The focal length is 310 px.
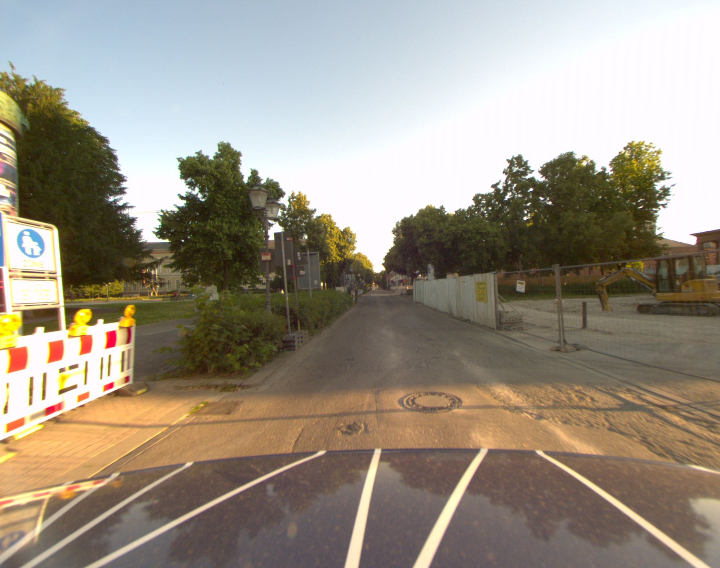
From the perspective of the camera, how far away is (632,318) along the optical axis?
12.8 m

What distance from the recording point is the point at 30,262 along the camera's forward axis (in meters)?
4.38

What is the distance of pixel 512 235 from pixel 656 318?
848 inches

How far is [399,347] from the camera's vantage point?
8.27 metres

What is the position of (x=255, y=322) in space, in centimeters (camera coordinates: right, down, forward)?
(-220, 82, 684)

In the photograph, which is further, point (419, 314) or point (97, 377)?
point (419, 314)

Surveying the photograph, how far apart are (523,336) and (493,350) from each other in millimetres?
2136

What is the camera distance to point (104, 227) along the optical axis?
2181 cm

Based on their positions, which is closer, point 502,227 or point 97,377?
point 97,377

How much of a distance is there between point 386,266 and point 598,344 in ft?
177

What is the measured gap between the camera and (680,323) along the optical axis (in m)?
10.3

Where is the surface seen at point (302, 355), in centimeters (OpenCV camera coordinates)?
(-147, 189, 832)

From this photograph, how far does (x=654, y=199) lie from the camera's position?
142 feet

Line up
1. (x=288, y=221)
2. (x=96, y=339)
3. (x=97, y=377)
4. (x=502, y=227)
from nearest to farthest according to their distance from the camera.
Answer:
(x=97, y=377), (x=96, y=339), (x=502, y=227), (x=288, y=221)

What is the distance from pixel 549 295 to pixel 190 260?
3307cm

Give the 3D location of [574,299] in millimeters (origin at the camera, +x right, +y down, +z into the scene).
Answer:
(18674, 1381, 26092)

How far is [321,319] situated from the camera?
480 inches

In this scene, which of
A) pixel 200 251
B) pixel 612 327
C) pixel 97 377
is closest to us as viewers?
pixel 97 377

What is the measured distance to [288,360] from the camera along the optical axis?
7.37m

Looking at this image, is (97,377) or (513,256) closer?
(97,377)

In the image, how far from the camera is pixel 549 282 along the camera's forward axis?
3258cm

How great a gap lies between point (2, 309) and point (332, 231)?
252 ft

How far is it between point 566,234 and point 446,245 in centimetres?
1628
